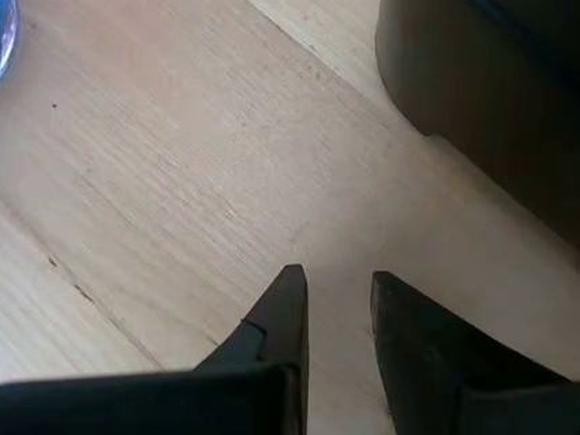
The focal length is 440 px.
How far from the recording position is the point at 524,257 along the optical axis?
110 millimetres

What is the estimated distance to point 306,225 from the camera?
121mm

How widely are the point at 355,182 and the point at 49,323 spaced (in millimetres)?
99

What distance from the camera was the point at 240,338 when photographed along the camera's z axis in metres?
0.071

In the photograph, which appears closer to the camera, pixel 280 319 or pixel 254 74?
pixel 280 319

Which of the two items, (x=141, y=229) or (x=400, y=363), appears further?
(x=141, y=229)

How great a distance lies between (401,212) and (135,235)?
76 mm

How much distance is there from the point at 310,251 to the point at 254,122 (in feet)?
0.132

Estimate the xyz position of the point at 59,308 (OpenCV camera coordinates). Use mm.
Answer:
(-68, 27, 132)

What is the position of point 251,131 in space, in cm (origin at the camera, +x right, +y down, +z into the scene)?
(-1.1, -2.4, 12.7)

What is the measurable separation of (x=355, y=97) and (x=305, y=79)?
1.5cm

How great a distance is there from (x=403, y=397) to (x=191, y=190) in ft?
0.261

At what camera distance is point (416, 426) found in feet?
0.242

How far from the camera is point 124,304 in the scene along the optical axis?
12.8 cm

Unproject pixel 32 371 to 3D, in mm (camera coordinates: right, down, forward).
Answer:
(-76, 46, 132)

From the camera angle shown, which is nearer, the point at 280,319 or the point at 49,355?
the point at 280,319

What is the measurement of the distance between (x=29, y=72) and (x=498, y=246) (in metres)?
0.149

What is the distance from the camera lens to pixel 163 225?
0.128 meters

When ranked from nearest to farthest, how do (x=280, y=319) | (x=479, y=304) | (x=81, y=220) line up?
(x=280, y=319) → (x=479, y=304) → (x=81, y=220)

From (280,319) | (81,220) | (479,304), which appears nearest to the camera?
(280,319)

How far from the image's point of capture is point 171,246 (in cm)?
12.7

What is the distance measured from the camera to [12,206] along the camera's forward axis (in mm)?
139

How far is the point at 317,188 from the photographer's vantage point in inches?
4.79
